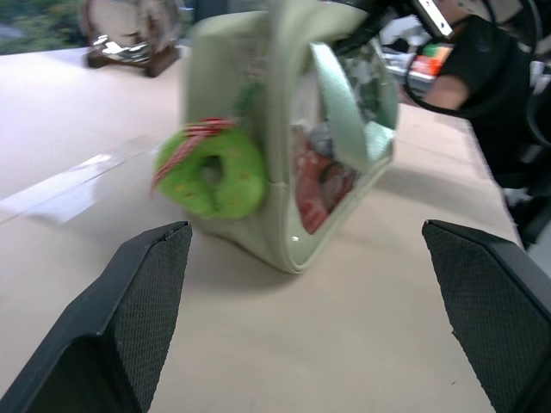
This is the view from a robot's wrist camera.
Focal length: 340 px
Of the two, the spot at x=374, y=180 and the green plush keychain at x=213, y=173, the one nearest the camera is the green plush keychain at x=213, y=173.
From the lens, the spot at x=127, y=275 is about 0.07 metres away.
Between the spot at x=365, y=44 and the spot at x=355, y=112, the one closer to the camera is the spot at x=355, y=112.
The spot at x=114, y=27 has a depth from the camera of 0.59 metres.
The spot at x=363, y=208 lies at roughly 0.33 metres from the camera.
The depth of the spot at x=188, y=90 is 0.20 metres.
